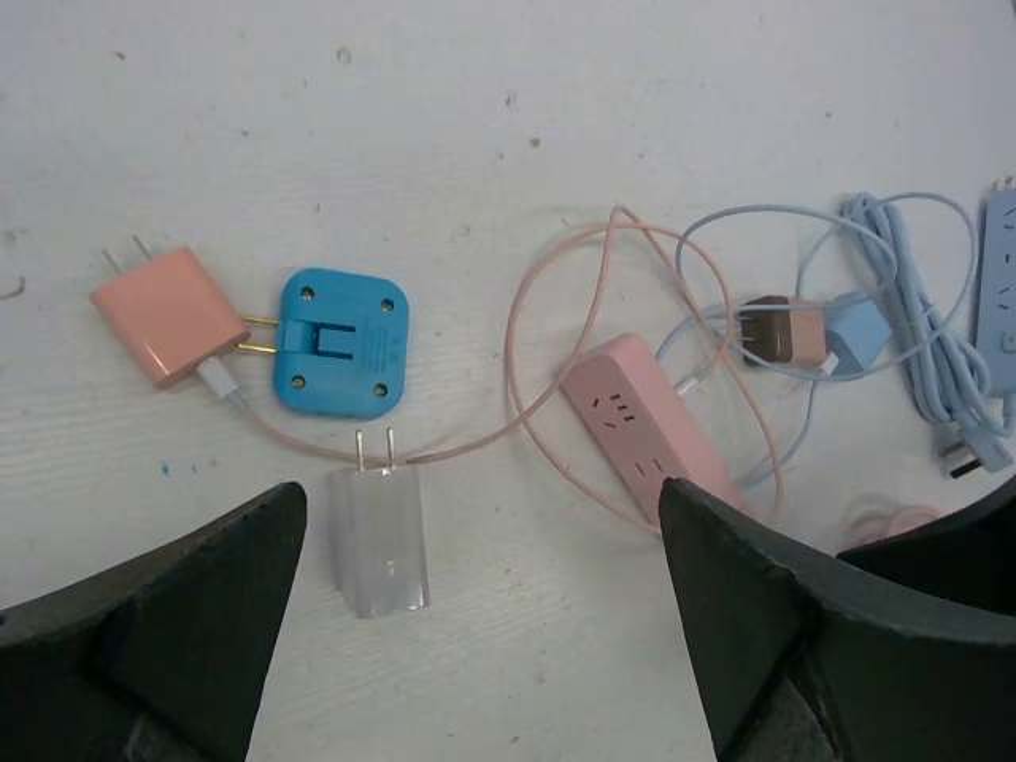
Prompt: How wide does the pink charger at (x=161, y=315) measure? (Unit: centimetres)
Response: 4.1 centimeters

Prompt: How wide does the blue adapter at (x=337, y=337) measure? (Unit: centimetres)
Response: 5.6 centimeters

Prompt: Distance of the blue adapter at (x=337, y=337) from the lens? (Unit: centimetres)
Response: 27.4 centimeters

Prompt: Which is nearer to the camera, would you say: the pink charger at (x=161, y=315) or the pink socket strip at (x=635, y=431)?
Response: the pink charger

